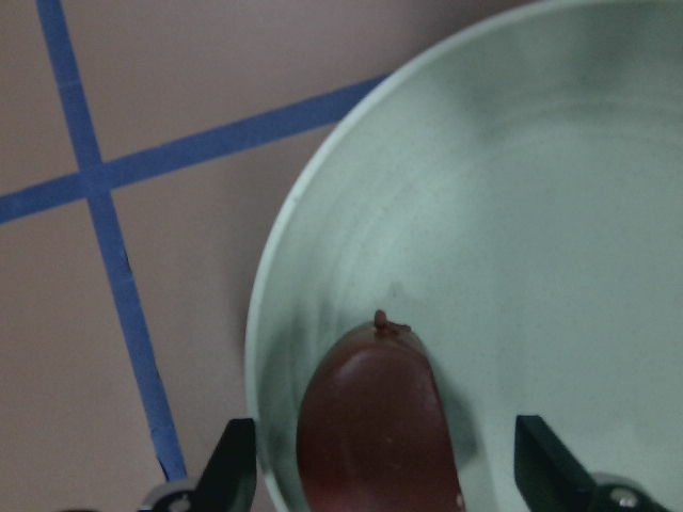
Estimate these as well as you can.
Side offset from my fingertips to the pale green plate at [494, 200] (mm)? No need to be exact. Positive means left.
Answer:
-33
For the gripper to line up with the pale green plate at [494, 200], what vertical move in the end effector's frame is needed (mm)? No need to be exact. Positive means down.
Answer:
-76
